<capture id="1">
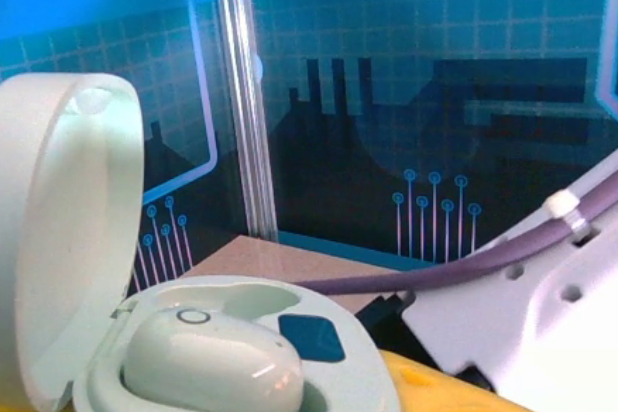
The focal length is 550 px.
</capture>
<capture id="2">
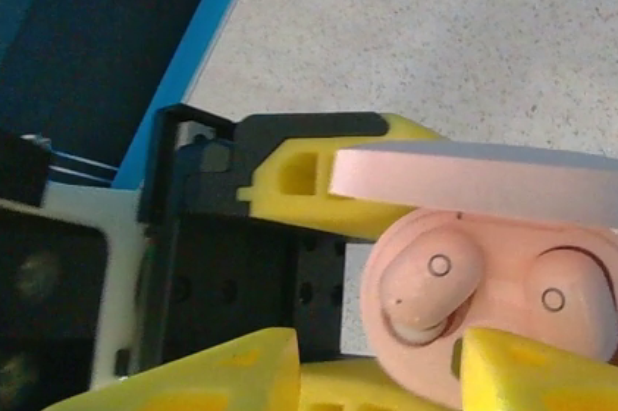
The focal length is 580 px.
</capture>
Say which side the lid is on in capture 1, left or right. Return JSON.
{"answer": "left"}
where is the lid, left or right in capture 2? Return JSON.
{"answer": "right"}
